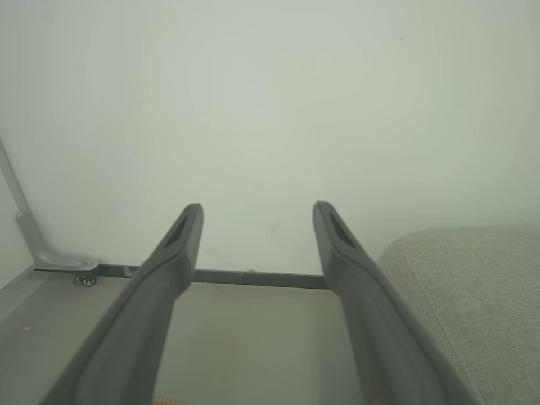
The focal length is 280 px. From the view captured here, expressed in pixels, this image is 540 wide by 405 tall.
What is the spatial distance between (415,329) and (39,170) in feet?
3.195

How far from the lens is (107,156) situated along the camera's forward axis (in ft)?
2.305

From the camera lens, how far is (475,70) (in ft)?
1.802

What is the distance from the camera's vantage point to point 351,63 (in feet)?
1.857

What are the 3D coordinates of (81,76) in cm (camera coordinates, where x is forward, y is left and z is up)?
(62.6, 43.8, 29.7)

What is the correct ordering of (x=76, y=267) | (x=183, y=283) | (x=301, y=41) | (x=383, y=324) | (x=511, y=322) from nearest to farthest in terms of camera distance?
1. (x=383, y=324)
2. (x=183, y=283)
3. (x=511, y=322)
4. (x=301, y=41)
5. (x=76, y=267)

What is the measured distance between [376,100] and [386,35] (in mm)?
111

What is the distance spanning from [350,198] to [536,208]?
0.406 meters

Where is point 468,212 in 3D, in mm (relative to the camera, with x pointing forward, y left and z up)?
(668, -458, -24)

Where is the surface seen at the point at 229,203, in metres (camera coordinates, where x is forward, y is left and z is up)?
(0.723, 0.103, -0.001)

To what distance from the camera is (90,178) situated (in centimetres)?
73.3

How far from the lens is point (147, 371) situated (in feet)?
0.207

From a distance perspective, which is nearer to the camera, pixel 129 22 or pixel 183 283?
pixel 183 283

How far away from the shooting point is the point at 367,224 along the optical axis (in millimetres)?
708

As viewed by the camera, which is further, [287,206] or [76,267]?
[76,267]

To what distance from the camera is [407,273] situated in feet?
1.193

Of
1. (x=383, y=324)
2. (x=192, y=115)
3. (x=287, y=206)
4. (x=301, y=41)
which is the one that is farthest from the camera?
(x=287, y=206)

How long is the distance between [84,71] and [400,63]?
0.677m

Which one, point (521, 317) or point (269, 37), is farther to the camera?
point (269, 37)

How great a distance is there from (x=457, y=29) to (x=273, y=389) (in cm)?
76.7

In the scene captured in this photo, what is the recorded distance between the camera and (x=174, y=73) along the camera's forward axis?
60.6 centimetres

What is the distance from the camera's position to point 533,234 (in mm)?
381

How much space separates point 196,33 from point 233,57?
8.7cm
